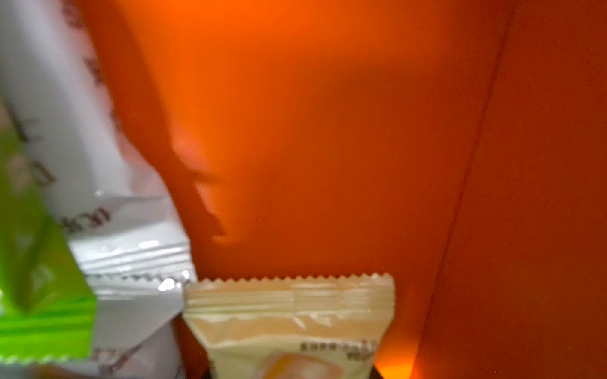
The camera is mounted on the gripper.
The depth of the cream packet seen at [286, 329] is 6.7 cm.
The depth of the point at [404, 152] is 7.3 cm.
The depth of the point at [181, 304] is 6.5 cm.
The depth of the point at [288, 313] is 6.8 cm.
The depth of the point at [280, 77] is 6.3 cm.
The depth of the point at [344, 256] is 8.1 cm.
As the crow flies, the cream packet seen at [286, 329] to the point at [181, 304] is 2.5 cm.
